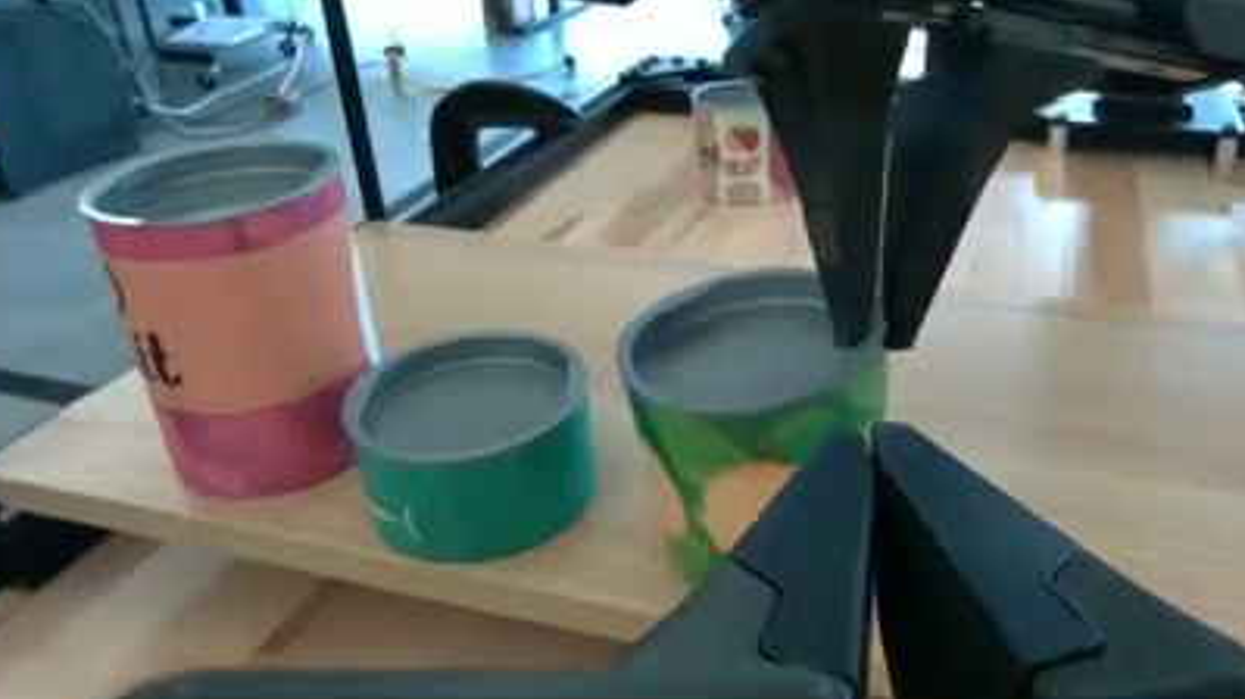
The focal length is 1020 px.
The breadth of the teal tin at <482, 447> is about 2 inches.
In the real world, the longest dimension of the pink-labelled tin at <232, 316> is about 4 inches.
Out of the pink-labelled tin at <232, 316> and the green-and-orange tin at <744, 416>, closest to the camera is the green-and-orange tin.
